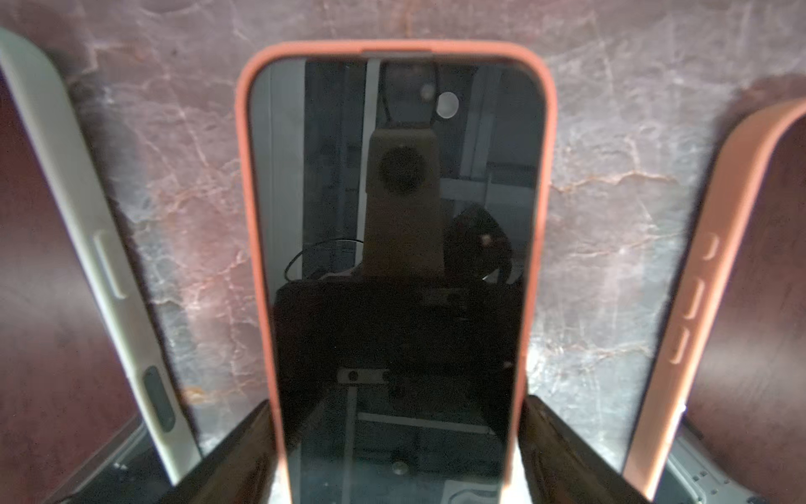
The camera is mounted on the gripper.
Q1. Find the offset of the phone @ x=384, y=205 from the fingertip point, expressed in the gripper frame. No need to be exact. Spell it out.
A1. left by zero centimetres, then up by six centimetres, then forward by one centimetre

